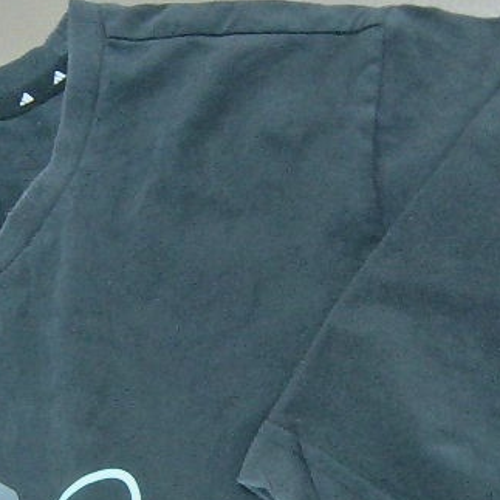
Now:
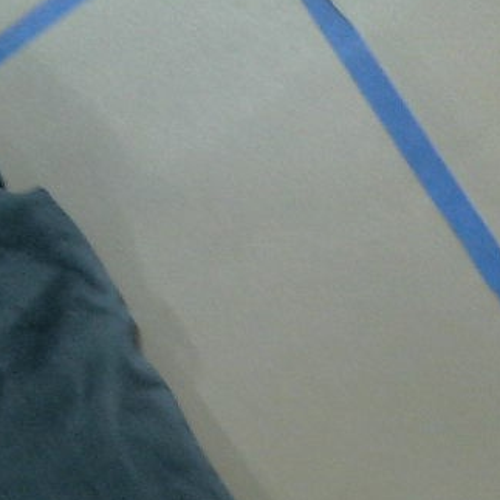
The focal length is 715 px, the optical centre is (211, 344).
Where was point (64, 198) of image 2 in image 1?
out of view
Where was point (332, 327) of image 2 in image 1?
out of view
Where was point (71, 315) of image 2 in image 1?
out of view
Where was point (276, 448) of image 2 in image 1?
out of view
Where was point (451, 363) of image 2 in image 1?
out of view
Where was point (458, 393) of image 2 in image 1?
out of view
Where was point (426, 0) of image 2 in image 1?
out of view
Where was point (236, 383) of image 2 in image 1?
out of view
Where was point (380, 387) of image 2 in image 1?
out of view
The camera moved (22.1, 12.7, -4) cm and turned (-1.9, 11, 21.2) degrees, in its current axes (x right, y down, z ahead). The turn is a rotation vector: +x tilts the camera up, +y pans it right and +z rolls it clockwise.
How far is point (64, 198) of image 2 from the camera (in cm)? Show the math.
Match in image 1: out of view, so can't triangulate
Depth by eye ≈ 26.5 cm
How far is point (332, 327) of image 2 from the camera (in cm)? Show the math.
Match in image 1: out of view, so can't triangulate
Depth by eye ≈ 24.2 cm
